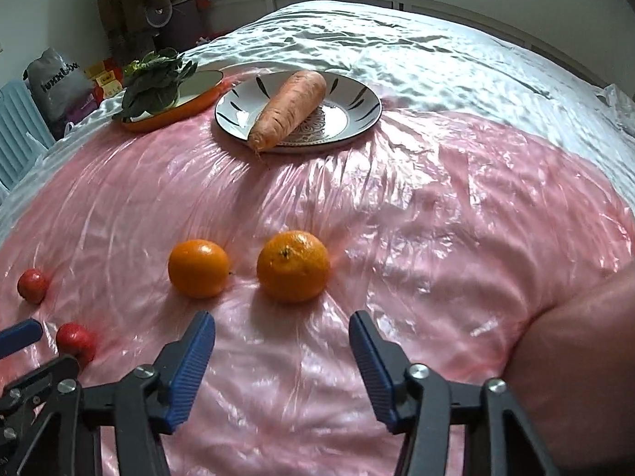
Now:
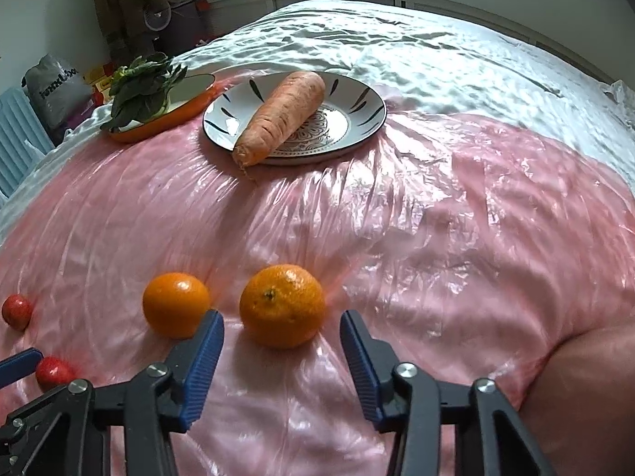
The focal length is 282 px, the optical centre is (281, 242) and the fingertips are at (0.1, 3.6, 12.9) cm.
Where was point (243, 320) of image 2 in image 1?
[260, 278]
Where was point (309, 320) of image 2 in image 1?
[318, 275]
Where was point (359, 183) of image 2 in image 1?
[357, 168]
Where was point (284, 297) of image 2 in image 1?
[297, 254]
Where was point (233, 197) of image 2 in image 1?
[246, 179]
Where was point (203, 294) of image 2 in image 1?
[224, 257]
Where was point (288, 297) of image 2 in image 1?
[301, 254]
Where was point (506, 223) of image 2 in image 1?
[486, 203]
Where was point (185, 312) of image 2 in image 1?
[208, 271]
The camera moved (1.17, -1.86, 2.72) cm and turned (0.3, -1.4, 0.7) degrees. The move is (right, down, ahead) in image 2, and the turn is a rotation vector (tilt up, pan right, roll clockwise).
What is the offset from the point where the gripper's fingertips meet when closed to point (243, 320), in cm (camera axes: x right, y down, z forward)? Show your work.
Same point in image 1: (260, 278)
Lens distortion: too large to triangulate
Estimated depth ≈ 14.0 cm
Right of the camera ≈ -2.0 cm
Down from the camera ≈ 4.0 cm
Offset = (right, down, depth) − fingertips = (-2.0, 4.0, 14.0) − (0.1, 3.6, 12.9) = (-2.1, 0.4, 1.1) cm
Would the fingertips close on that exact spot? maybe
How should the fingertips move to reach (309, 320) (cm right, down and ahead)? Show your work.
Same point in image 1: (318, 275)
Lens distortion: small
Corrected for the turn = (318, 275) rotated by (-0.3, 1.4, -0.7) degrees = (325, 276)
Parallax in y = 276 − 320 = -44 px
Pixels from centre = 276 − 242 = 34 px
Depth = (focal length × move down − pixels from centre × move ahead) / parallax = (282 × (-1.86) − 34 × 2.72) / (-44) = (-524.52 − 92.48) / (-44) = -617 / (-44) = 14.0 cm
Right of the camera = (x − centre x) × depth / focal length = (309 − 281) × 14.0 / 282 = 1.4 cm
Down from the camera = (y − centre y) × depth / focal length = (320 − 242) × 14.0 / 282 = 3.9 cm
Offset = (right, down, depth) − fingertips = (1.4, 3.9, 14.0) − (0.1, 3.6, 12.9) = (1.3, 0.3, 1.1) cm
Would the fingertips close on that exact spot? maybe
